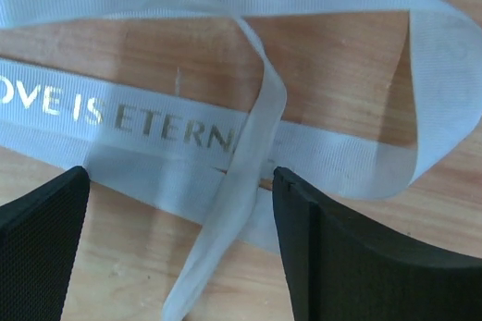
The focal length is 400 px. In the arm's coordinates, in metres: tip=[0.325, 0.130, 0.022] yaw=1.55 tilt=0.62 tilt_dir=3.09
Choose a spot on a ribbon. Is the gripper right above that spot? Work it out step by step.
Ribbon: pixel (179, 151)
Going straight down, the gripper lands at: (180, 174)
Offset right in the image ≈ 0.000 m
Offset up in the image ≈ 0.009 m
Image right, in the arm's axes = (cos(yaw), sin(yaw)) = (cos(1.55), sin(1.55)) = (0.021, 1.000)
Image up, in the arm's axes = (-sin(yaw), cos(yaw)) = (-1.000, 0.021)
Move = offset right * image right + offset up * image up = 0.000 * (0.021, 1.000) + 0.009 * (-1.000, 0.021) = (-0.009, 0.000) m
Target = tip + move = (0.325, 0.130) + (-0.009, 0.000) = (0.316, 0.130) m
Distance to move = sqrt((-0.009)^2 + 0.000^2) = 0.009 m
Lined up (within 0.02 m)? 0.009 < 0.02, so yes
